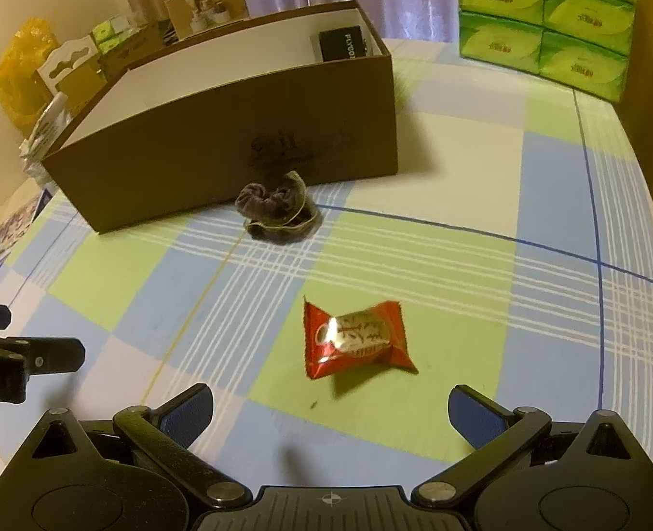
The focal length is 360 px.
Please tell me the depth of point x=80, y=112 as seen from the camera.
[A] 0.329 metres [B] 0.201 metres [C] 0.538 metres
A
Please report the distance between the lens and point x=429, y=121.
[A] 0.594 metres [B] 0.230 metres [C] 0.370 metres
C
Compute the depth difference, point x=489, y=136 minus point x=569, y=428.
[A] 0.516 metres [B] 0.138 metres [C] 0.267 metres [D] 0.995 metres
C
Compared with point x=444, y=60, is point x=229, y=318 closer to the camera?
[A] No [B] Yes
B
Let me know the depth of point x=374, y=243.
[A] 0.085 metres [B] 0.278 metres [C] 0.187 metres [D] 0.126 metres
B
